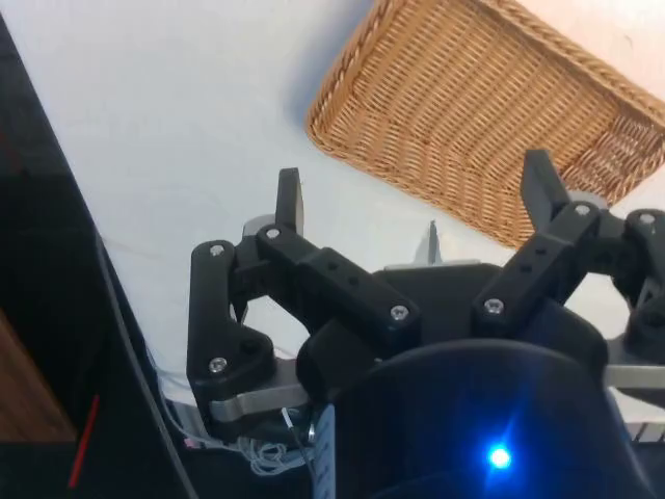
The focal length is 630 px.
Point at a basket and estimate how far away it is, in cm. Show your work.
Location: (442, 88)
Opposite edges: (448, 211), (544, 23)
Apparent size = √((544 - 448)² + (211 - 23)²) = 211 px
Physical size ≈ 19.3 cm
Depth = focal length · physical size / apparent size = 630 · 19.3 / 211 = 57.6 cm
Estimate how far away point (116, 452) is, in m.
1.09
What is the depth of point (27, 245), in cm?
148.1
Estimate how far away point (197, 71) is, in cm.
57.7
